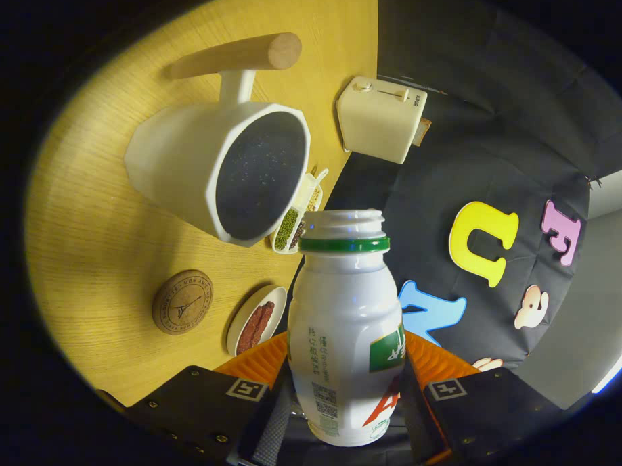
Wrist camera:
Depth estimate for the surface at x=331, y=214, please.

8.6 centimeters

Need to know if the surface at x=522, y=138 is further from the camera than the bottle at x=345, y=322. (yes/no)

yes

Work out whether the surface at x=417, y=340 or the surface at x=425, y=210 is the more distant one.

the surface at x=425, y=210

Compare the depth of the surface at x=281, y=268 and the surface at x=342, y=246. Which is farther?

the surface at x=281, y=268

